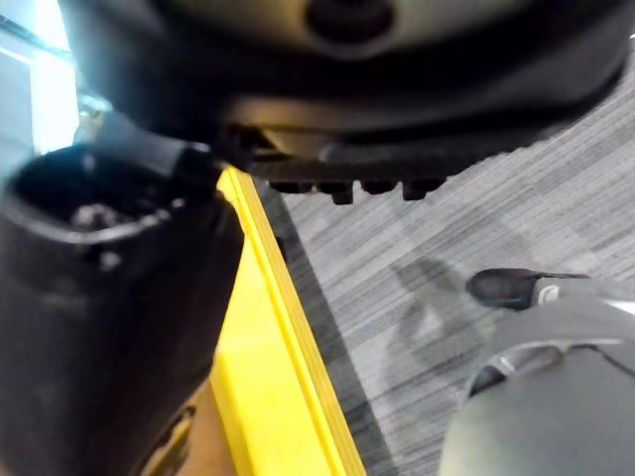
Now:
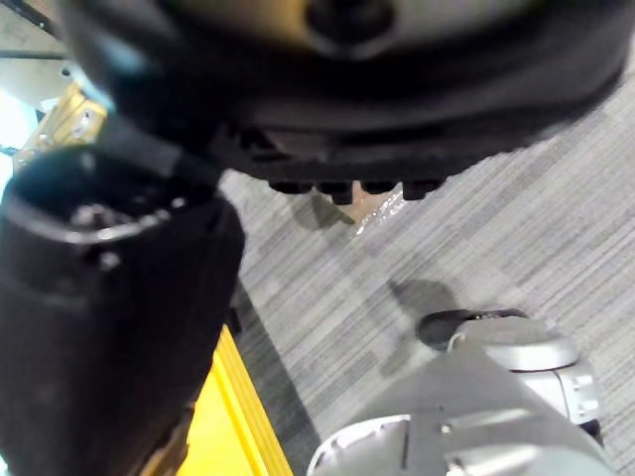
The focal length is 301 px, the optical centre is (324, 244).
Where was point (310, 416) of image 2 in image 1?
[347, 348]
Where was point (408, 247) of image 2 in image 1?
[474, 197]
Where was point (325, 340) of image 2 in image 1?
[369, 281]
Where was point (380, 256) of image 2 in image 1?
[437, 205]
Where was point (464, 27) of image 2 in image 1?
on the gripper
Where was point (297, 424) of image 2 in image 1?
[331, 353]
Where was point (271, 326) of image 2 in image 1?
[316, 260]
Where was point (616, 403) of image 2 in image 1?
out of view
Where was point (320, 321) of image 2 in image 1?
[366, 262]
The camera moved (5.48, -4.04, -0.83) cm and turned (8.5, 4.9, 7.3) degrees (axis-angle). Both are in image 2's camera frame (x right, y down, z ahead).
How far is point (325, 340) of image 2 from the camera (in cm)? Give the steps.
In image 1: (369, 281)
Lens distortion: small
With the camera's turn undone = (369, 281) rotated by (-8.5, -4.9, -7.3) degrees = (351, 322)
Shift in x = 351 − 325 = 26 px
Pixels from centre = 351 − 324 = 27 px
Depth = (focal length × move right − pixels from centre × move ahead) / shift = (301 × 5.48 − 27 × (-0.83)) / 26 = (1649.48 − (-22.41)) / 26 = 1671.89 / 26 = 64.3 cm
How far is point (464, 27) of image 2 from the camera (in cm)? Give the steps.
In image 1: it moves with the camera, so can't triangulate
Depth ≈ 4.1 cm
